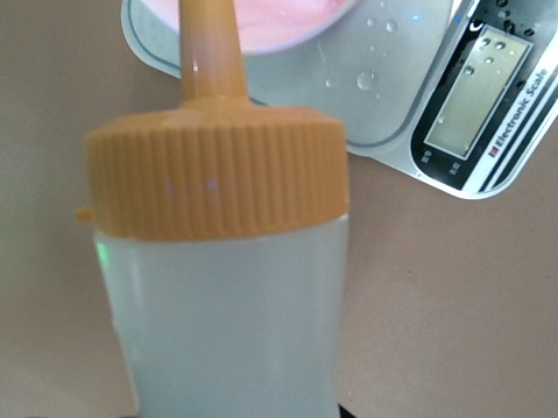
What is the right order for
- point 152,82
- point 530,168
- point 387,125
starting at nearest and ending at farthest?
1. point 387,125
2. point 530,168
3. point 152,82

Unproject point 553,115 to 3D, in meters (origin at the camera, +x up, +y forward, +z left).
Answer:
(0.040, 0.189, -0.118)

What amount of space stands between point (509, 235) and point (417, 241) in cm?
4.8

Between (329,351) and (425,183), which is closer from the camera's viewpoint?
(425,183)

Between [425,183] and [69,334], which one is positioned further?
[69,334]

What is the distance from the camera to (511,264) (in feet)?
0.784

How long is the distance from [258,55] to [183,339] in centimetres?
16.0

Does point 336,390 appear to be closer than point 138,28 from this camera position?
No

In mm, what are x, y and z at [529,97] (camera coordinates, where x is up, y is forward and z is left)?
(48, 189, -107)

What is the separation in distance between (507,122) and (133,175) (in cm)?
17.9

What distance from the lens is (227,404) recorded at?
0.076m

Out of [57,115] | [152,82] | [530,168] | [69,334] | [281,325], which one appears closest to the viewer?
[281,325]

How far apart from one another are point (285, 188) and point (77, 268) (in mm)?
324

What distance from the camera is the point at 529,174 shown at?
21.9 centimetres

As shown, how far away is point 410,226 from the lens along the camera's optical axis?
25.0 cm

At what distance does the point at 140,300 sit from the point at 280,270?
24 mm

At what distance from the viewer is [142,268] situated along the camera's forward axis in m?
0.072

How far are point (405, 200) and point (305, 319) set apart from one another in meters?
0.100

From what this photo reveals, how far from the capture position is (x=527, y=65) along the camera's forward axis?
0.186 metres

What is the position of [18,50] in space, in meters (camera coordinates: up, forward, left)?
(0.098, 0.289, 0.162)

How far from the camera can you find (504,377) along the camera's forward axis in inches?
10.50

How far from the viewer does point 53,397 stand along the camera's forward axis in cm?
43.1

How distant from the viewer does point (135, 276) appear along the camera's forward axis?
7.4cm
